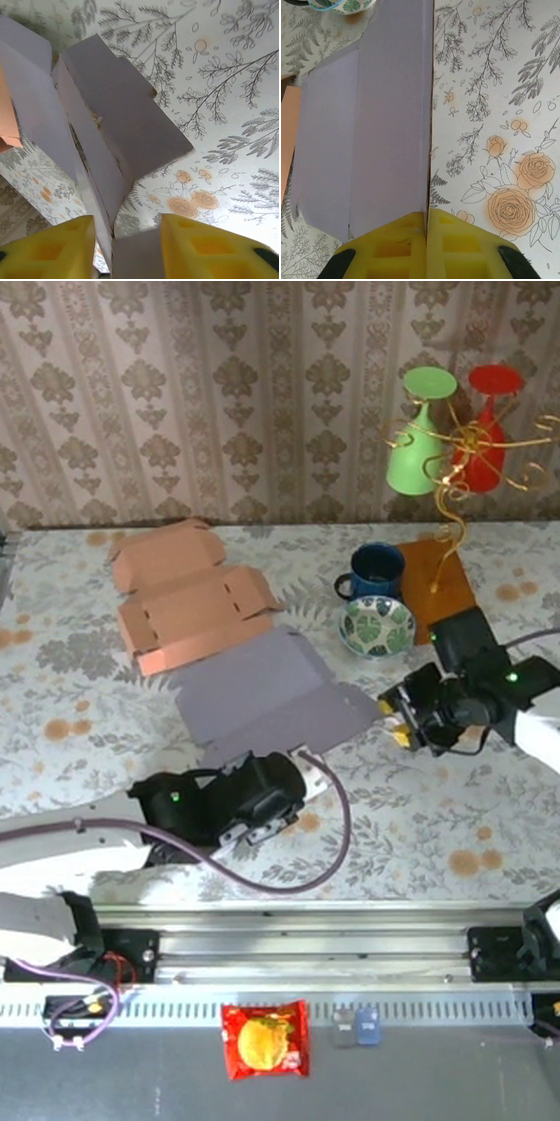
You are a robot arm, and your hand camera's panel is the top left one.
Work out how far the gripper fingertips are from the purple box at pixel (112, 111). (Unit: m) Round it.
0.05 m
